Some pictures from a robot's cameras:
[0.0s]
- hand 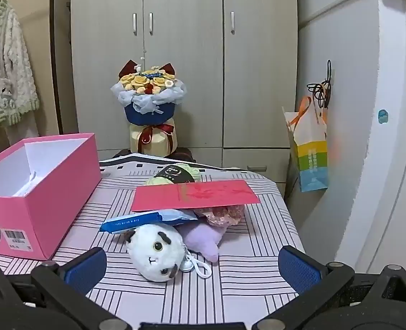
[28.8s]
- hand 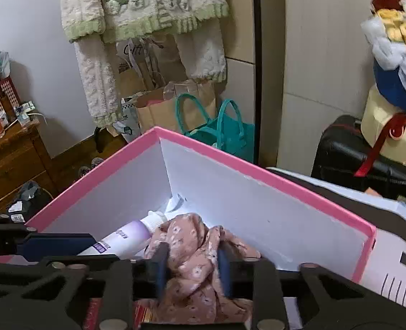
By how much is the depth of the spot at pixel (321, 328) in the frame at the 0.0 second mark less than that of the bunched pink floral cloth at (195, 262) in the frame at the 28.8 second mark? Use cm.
7.2 cm

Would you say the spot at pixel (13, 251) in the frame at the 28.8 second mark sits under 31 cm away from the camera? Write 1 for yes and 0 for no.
1

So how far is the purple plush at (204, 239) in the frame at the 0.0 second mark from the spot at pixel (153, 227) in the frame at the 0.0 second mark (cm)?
Approximately 8.1 cm

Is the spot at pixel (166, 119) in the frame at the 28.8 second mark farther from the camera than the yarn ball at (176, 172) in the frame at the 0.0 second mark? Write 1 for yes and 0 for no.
1

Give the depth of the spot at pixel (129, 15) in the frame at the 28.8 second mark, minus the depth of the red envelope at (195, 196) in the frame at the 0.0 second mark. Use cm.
30.7 cm

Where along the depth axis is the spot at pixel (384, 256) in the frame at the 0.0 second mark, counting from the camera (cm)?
Approximately 70.1 cm

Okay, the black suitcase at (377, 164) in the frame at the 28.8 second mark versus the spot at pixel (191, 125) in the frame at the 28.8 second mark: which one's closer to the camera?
The black suitcase at (377, 164) in the frame at the 28.8 second mark

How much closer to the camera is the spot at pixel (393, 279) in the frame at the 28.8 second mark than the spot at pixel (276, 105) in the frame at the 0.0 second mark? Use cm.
99.8 cm

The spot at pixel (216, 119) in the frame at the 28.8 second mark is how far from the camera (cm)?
Approximately 104.5 cm

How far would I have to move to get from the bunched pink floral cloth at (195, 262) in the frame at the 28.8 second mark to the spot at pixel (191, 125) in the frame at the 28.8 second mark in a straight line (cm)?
Approximately 93.5 cm

